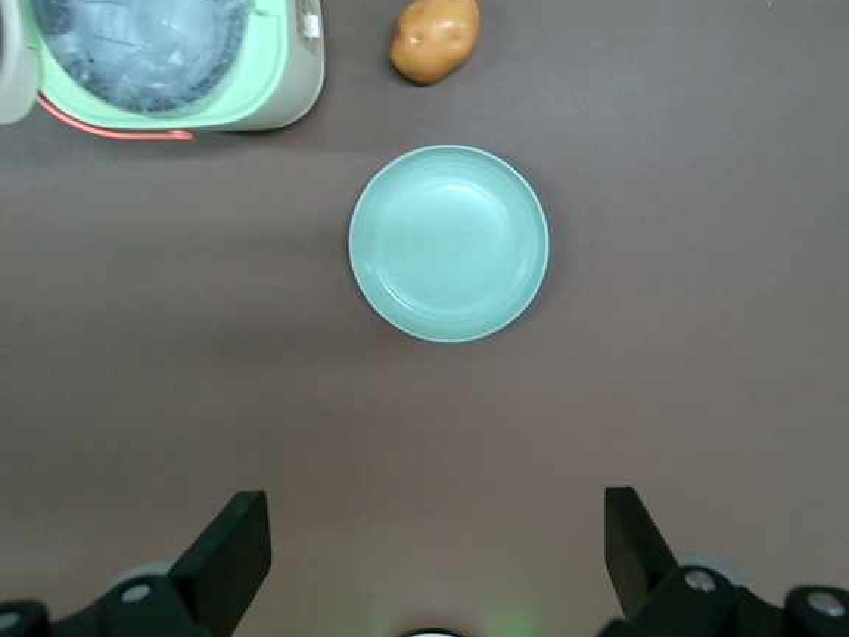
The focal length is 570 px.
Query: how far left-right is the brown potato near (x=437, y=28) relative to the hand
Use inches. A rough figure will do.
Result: left: 1in
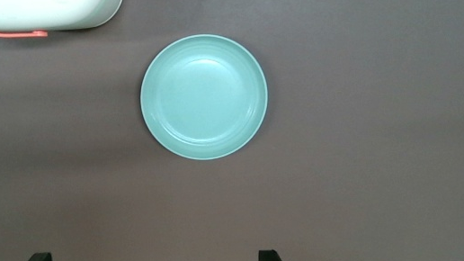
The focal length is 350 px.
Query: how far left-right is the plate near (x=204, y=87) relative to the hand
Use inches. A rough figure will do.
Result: right: 2in
